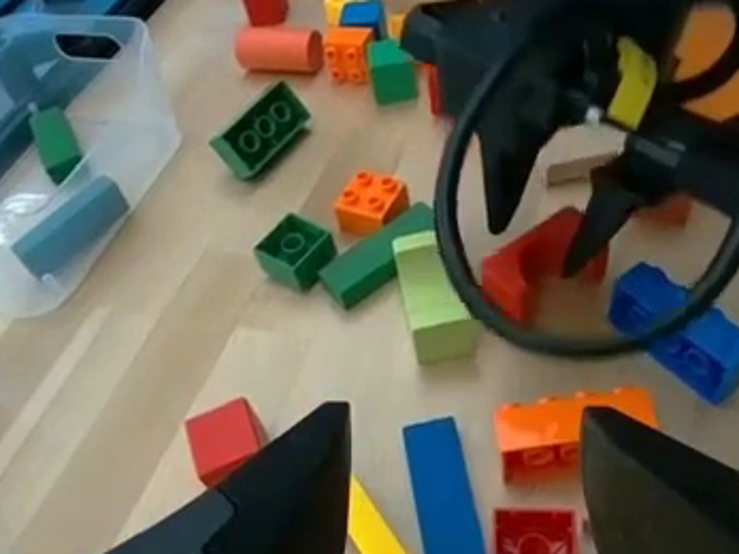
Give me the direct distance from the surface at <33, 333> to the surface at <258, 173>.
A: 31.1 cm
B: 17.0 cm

B

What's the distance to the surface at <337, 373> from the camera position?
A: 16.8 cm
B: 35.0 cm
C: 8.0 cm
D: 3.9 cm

B

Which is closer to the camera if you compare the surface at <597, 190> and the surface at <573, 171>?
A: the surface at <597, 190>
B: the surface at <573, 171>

A

